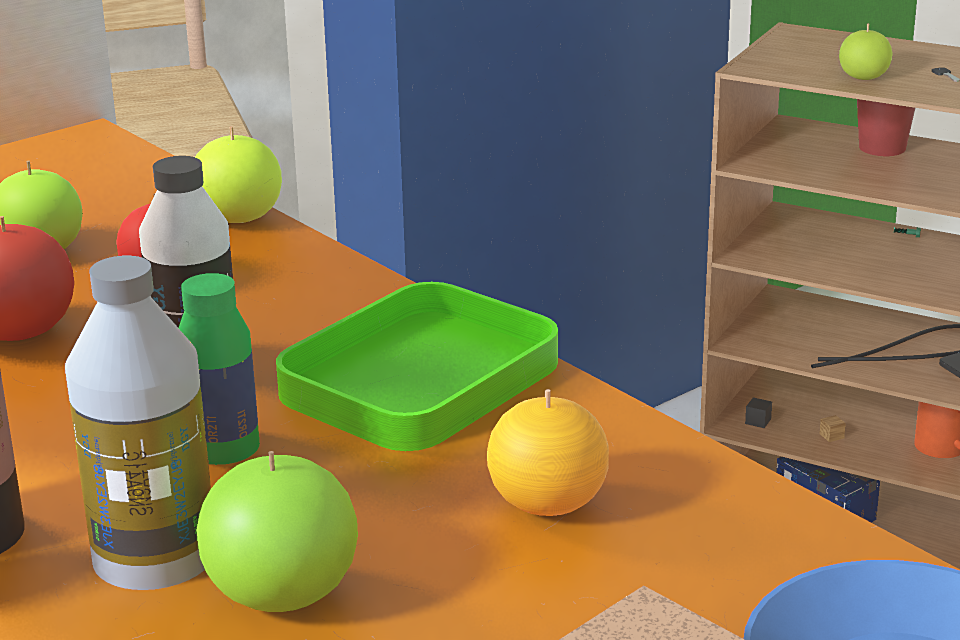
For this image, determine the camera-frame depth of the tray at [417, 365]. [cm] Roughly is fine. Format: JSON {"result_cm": 113}
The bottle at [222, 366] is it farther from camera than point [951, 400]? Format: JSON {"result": false}
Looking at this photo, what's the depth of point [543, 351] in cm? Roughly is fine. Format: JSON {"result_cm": 111}
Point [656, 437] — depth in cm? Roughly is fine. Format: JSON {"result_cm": 105}
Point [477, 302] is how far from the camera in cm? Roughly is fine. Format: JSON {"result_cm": 117}
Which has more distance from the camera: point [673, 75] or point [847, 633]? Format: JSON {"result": "point [673, 75]"}
